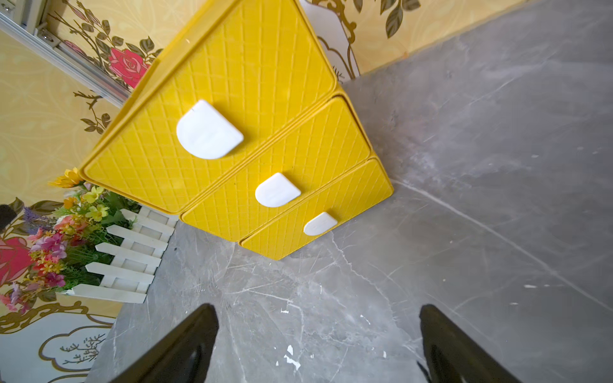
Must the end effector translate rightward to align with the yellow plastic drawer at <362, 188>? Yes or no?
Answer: yes
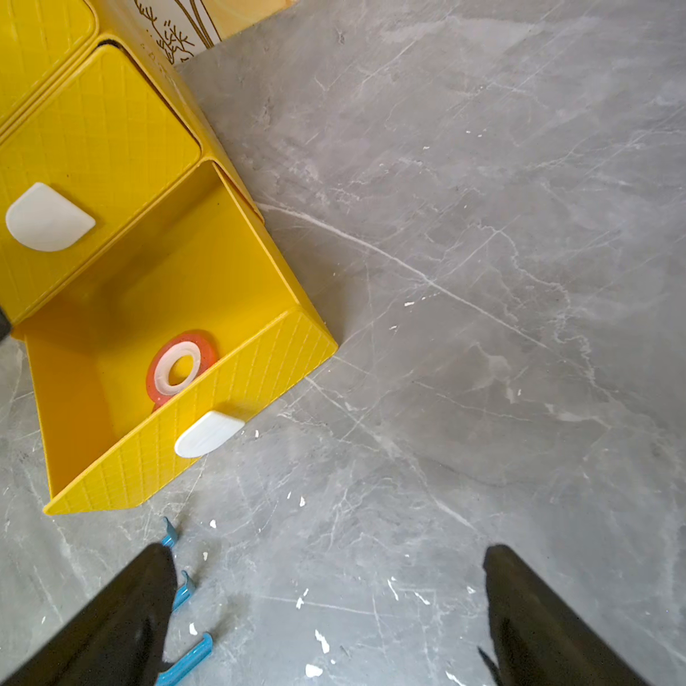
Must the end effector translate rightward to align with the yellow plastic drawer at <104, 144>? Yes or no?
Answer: no
